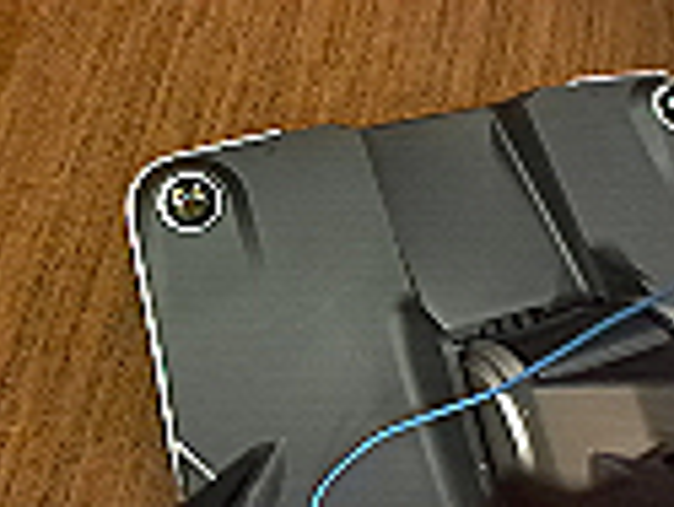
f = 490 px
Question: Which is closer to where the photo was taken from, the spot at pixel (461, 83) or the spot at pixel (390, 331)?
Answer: spot at pixel (390, 331)

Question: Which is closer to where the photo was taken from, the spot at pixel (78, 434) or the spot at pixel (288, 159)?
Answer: spot at pixel (288, 159)

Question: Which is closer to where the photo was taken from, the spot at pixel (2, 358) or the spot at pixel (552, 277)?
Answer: spot at pixel (552, 277)

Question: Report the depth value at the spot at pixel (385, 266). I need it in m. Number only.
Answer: 0.441

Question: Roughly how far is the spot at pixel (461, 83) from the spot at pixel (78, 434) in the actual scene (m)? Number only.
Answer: 0.780

